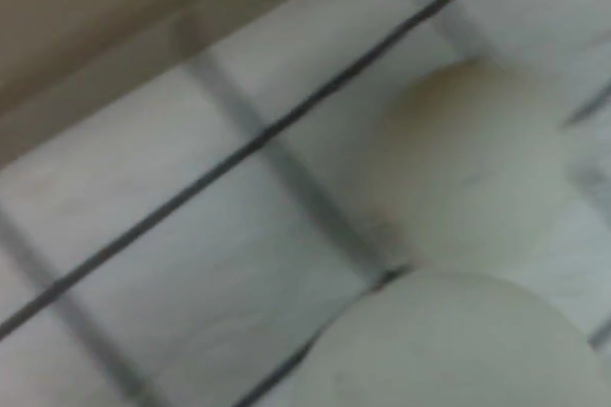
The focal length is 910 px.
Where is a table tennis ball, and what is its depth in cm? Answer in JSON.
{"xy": [467, 168], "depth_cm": 17.0}
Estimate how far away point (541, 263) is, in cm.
16.9
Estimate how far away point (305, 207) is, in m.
0.163
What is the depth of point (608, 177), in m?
0.175
